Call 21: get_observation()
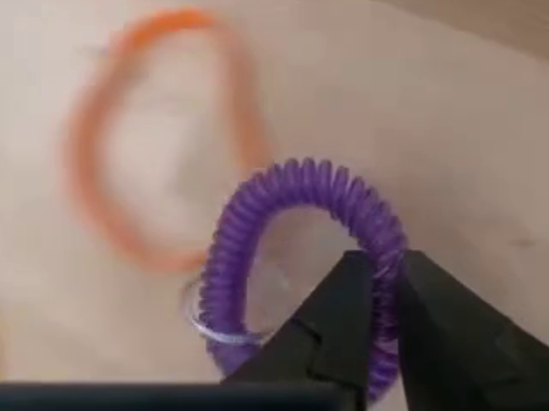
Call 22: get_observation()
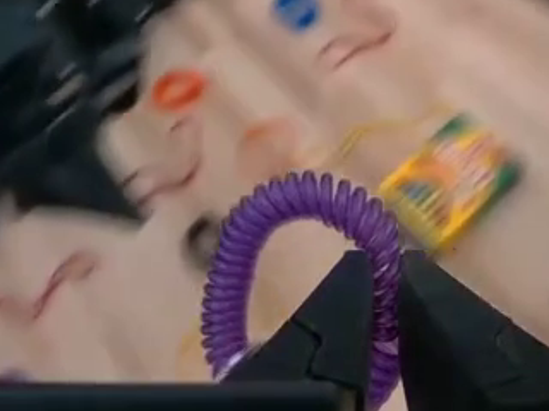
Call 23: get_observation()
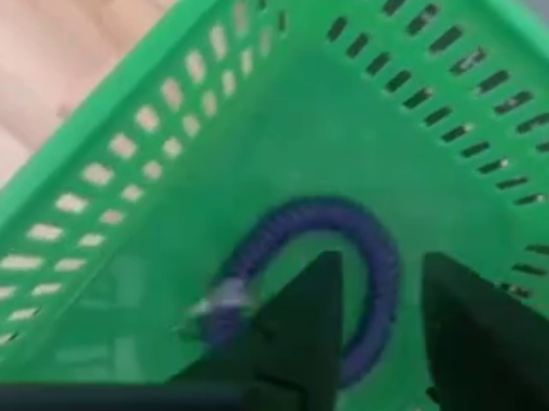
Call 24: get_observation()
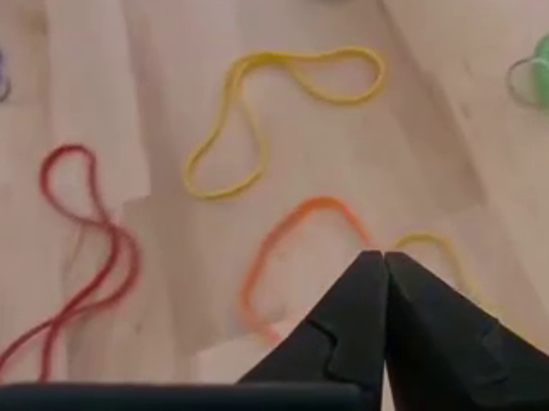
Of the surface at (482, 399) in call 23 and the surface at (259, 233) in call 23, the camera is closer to the surface at (482, 399) in call 23.
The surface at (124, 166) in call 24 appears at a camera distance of 27.6cm.
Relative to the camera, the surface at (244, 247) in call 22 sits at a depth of 12.4cm.
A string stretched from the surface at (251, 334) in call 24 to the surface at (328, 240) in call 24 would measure 4.9cm.
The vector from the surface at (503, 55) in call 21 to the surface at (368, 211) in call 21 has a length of 5.4cm.
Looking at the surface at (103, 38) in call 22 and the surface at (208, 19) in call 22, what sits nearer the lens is the surface at (103, 38) in call 22.
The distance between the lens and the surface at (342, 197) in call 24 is 23.9cm.
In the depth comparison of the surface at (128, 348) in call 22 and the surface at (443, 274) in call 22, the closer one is the surface at (443, 274) in call 22.
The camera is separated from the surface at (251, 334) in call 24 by 22.4cm.
